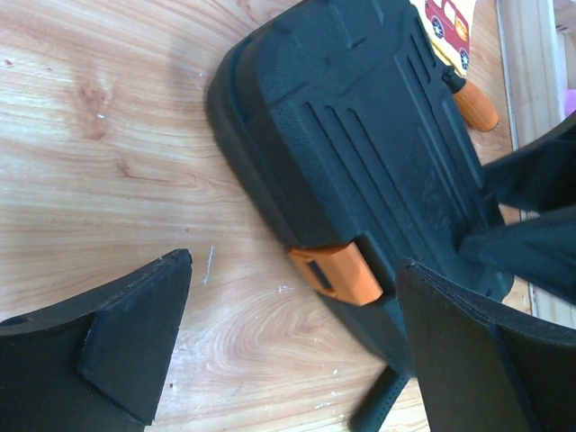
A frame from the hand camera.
Q: camera to the point at x=162, y=355 longer than camera to the point at x=50, y=97? Reply YES or NO.
A: NO
Q: Which one's further back, the point at x=559, y=327 or the point at x=147, y=76?
A: point at x=147, y=76
Q: Could you work out the distance between the point at x=109, y=22 and the point at x=497, y=94? Use millimetres. A rough figure will do.
A: 414
Q: I need the actual distance from the point at x=50, y=97 to the point at x=250, y=390, not the on-screen one. Use millimetres. A rough figure will do.
A: 183
Q: How distant is the point at x=559, y=327 from the point at x=147, y=76? Use millimetres. A rough figure will do.
A: 195
Q: which one closer to camera, the point at x=109, y=22 or the point at x=250, y=390?
A: point at x=109, y=22
Q: please estimate depth for the point at x=497, y=94
Use millimetres. A rough figure will do.
A: 412
